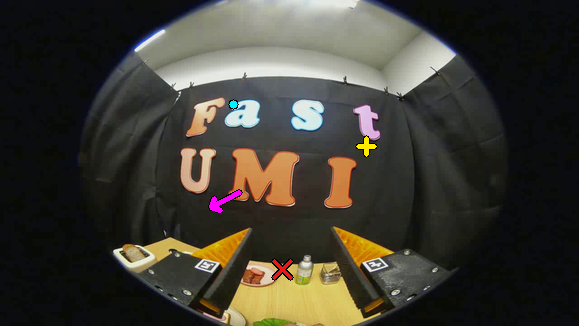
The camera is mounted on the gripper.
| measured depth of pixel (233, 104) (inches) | 36.0 |
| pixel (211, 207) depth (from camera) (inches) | 30.2 |
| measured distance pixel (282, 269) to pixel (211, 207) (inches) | 22.4 |
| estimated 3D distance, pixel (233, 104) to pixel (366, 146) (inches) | 37.9 |
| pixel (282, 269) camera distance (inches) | 21.8 |
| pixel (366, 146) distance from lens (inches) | 31.7 |
